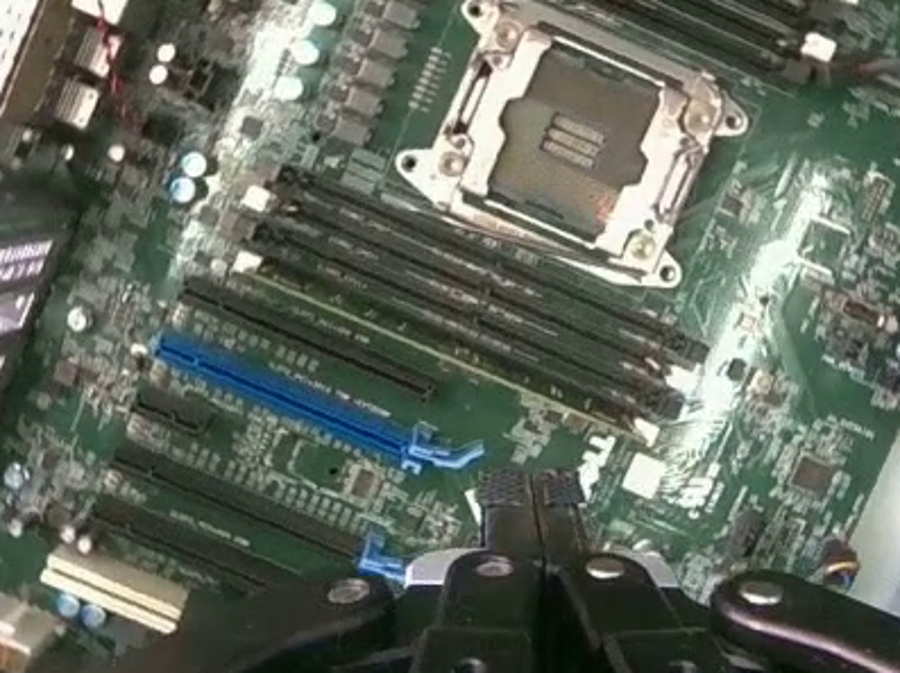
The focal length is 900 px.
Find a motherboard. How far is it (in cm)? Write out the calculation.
Pixel: (481, 166)
Edge pixels: (75, 148), (892, 443)
Size in pixels = √((892 − 75)² + (443 − 148)²) = 869 px
True size ≈ 29.5 cm
Depth = focal length × true size ÷ size in pixels = 900 × 29.5 ÷ 869 = 30.6 cm
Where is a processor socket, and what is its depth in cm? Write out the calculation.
Pixel: (572, 148)
Edge pixels: (455, 93), (687, 191)
Size in pixels = √((687 − 455)² + (191 − 93)²) = 252 px
True size ≈ 8.3 cm
Depth = focal length × true size ÷ size in pixels = 900 × 8.3 ÷ 252 = 29.6 cm
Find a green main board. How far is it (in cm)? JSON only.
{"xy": [812, 216], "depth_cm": 30.2}
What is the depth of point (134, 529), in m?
0.29
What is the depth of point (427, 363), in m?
0.30
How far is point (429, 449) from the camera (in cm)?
29.0
